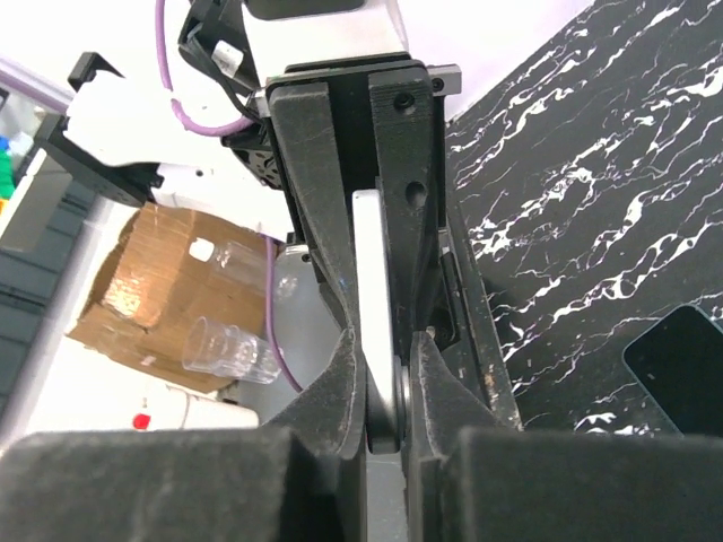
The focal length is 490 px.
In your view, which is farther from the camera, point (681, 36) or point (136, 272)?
point (136, 272)

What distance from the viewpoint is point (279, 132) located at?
177 mm

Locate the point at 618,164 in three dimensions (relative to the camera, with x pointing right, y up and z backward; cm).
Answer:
(25.9, 10.8, -47.3)

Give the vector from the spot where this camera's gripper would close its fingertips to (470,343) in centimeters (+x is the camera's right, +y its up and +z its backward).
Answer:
(11.1, -5.9, -38.4)

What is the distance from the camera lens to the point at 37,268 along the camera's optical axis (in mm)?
2278

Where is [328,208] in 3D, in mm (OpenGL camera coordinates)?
(-12, 23, -184)

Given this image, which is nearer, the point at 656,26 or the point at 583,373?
the point at 583,373

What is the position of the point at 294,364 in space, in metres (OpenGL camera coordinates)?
(-0.107, -0.151, -0.803)

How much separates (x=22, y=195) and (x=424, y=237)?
0.93m

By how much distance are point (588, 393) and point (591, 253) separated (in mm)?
136

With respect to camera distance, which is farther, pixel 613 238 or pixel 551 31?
pixel 551 31

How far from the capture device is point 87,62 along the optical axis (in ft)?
1.42

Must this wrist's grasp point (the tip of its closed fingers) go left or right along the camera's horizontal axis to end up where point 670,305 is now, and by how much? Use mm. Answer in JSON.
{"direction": "right", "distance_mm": 243}

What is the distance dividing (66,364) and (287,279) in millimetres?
478

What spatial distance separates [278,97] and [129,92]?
29.1cm

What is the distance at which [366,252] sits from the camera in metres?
0.13

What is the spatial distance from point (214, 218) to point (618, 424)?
73.4 centimetres

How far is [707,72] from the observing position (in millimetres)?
436

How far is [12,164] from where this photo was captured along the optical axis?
8.349 ft

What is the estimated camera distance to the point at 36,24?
65.7 centimetres

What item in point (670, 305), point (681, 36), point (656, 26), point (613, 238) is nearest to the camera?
point (670, 305)

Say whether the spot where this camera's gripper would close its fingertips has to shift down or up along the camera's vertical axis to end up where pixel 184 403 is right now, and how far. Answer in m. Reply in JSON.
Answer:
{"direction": "down", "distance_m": 0.177}

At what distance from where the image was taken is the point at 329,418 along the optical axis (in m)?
0.08

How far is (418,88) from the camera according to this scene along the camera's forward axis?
0.561 feet

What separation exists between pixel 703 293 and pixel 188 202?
1.571 ft

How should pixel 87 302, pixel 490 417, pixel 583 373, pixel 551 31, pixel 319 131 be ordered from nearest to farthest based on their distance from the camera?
1. pixel 490 417
2. pixel 319 131
3. pixel 583 373
4. pixel 551 31
5. pixel 87 302

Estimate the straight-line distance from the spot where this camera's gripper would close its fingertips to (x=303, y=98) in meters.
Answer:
0.09
